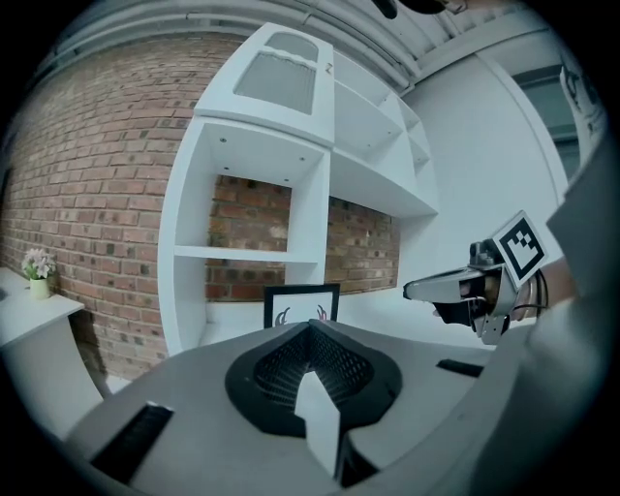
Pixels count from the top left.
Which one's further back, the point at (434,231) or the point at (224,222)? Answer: The point at (434,231).
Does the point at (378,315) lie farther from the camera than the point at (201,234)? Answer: Yes.
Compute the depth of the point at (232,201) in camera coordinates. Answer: 49.0 centimeters.
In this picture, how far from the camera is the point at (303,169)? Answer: 36.5 centimeters.
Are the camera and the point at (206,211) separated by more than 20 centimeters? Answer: Yes.
